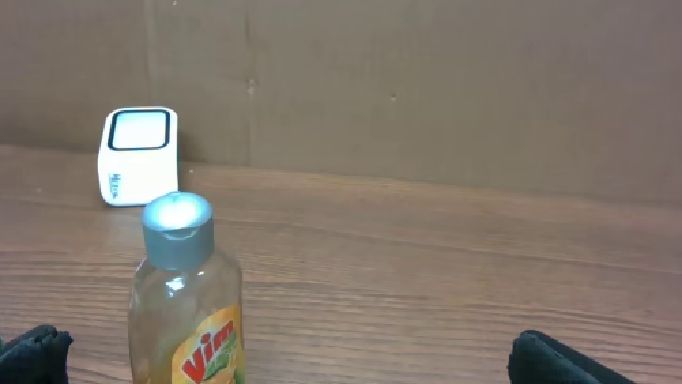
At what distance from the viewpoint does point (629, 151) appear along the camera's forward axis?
595mm

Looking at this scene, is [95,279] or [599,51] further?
[599,51]

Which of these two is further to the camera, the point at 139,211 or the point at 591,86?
the point at 591,86

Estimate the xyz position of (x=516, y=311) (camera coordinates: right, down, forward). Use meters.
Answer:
(0.152, 0.104, 0.400)

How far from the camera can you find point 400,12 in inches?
21.38

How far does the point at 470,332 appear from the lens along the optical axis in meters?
0.370

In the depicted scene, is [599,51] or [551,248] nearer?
[551,248]

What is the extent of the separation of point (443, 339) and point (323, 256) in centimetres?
14.4

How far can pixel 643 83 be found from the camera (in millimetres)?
558

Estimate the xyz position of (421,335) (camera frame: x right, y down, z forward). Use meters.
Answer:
(0.063, 0.115, 0.361)

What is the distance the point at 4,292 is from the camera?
35.8cm

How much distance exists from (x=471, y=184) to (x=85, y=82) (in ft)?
1.888

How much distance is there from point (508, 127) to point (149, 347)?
524 millimetres

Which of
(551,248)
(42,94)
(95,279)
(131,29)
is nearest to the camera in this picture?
(95,279)

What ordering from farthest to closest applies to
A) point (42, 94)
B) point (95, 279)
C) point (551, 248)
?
1. point (42, 94)
2. point (551, 248)
3. point (95, 279)

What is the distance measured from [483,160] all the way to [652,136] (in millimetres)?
200

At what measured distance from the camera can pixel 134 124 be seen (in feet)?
1.744

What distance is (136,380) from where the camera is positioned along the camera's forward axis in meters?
0.207

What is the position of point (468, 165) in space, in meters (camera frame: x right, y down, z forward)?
(0.172, -0.036, 0.620)

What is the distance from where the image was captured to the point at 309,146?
2.055 feet

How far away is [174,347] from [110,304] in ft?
0.669

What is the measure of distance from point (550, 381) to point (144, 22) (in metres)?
0.630

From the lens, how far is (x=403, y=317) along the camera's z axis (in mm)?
379
